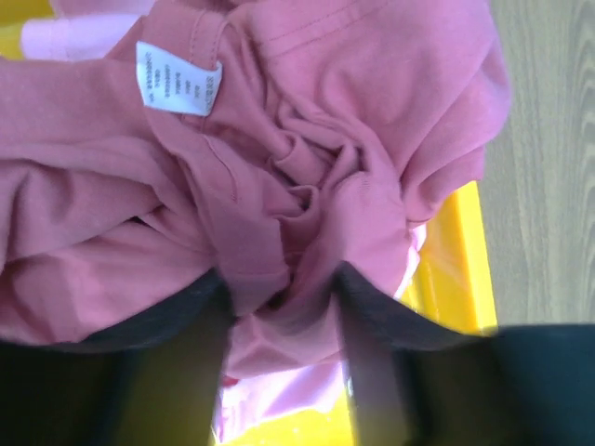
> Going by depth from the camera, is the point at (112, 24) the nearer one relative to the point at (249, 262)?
Nope.
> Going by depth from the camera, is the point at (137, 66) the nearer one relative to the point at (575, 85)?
Yep.
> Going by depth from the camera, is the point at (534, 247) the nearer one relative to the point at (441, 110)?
Nope.
